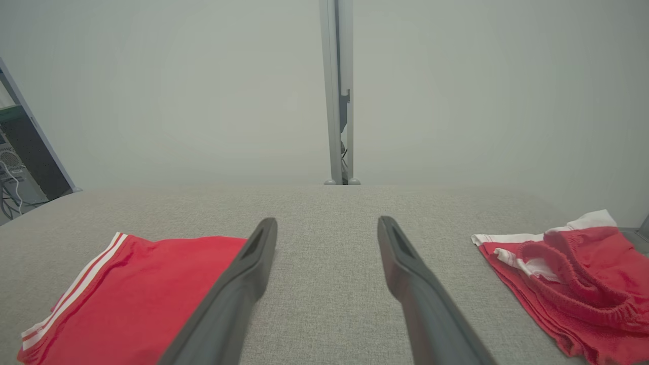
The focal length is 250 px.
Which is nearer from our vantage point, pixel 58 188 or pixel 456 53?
pixel 456 53

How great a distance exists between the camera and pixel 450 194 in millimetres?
450

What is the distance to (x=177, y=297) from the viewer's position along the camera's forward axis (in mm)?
237

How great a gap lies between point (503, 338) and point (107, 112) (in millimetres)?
1037

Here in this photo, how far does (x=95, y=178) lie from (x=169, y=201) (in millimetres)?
648

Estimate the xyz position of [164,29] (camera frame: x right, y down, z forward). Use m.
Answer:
(-0.413, -0.402, 0.632)

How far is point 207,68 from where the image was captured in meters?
0.672

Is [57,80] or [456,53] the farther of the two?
[57,80]

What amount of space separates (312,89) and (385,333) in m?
0.605

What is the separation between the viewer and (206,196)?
48.9cm

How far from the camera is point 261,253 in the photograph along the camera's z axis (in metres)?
0.087

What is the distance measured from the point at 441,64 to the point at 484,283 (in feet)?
1.775

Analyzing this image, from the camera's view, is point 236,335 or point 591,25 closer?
point 236,335

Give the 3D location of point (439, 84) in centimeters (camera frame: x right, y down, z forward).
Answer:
(29.3, -25.2, 63.1)

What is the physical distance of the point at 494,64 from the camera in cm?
59.0

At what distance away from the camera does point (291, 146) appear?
75.8 cm

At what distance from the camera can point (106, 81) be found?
2.305ft

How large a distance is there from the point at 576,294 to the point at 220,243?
37.8cm

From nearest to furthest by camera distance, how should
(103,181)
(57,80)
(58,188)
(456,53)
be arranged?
(456,53) → (57,80) → (103,181) → (58,188)

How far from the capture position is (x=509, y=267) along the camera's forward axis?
271mm

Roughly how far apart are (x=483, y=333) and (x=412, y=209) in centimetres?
20.3

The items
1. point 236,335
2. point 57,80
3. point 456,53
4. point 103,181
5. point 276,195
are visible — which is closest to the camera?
point 236,335

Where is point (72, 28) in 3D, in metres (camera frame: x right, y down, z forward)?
(-0.680, -0.423, 0.639)
